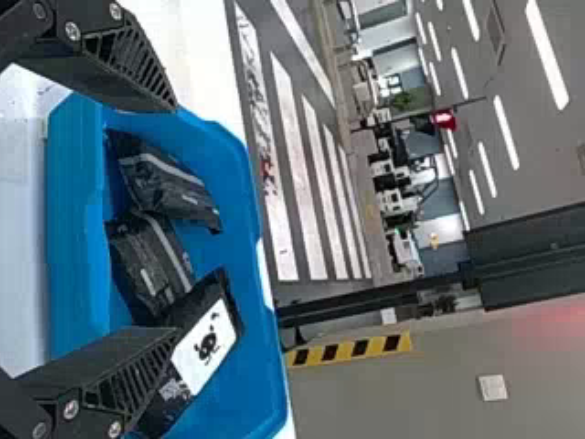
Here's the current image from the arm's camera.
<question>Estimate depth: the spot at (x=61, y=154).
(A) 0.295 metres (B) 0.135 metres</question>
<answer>A</answer>
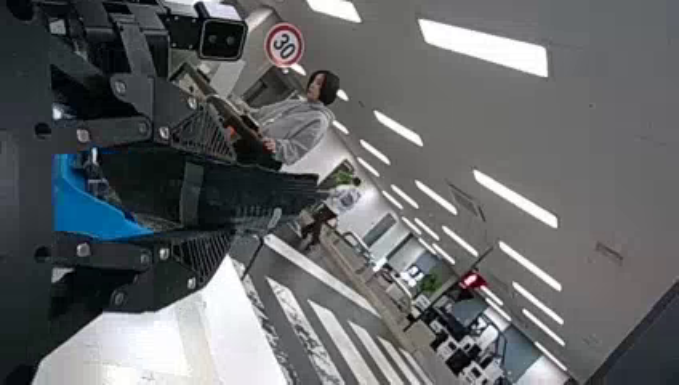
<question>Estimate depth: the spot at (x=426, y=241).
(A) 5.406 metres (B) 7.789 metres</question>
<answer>B</answer>
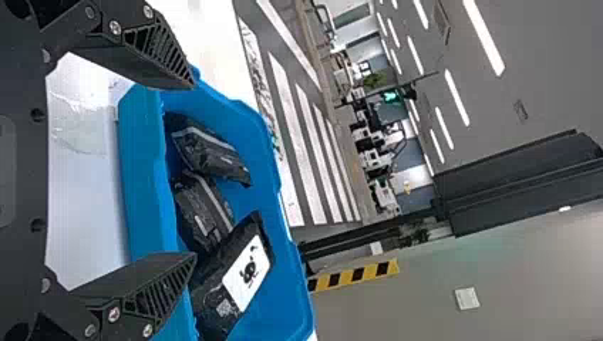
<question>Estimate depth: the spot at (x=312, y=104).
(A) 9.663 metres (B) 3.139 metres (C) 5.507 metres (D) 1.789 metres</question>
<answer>C</answer>
